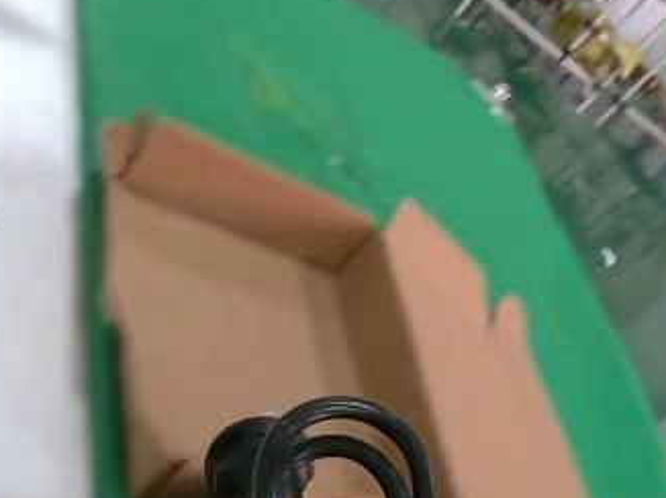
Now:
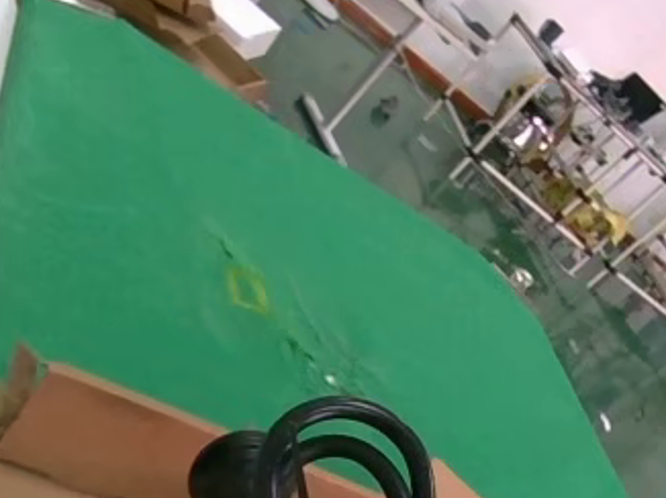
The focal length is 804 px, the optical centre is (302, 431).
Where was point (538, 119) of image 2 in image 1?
out of view
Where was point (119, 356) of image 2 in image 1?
hidden
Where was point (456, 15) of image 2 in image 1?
out of view
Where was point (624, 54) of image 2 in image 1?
out of view
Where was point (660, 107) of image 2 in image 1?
out of view
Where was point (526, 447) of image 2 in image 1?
[491, 220]
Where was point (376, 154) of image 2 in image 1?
out of view
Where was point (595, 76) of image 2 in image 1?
out of view
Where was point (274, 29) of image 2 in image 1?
out of view
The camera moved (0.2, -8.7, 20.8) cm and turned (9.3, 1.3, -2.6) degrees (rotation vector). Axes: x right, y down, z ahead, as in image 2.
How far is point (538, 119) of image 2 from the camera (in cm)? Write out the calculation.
In image 1: out of view, so can't triangulate
Estimated depth: about 465.2 cm
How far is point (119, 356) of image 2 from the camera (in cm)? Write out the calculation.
In image 1: hidden, so can't triangulate
Estimated depth: about 40.3 cm
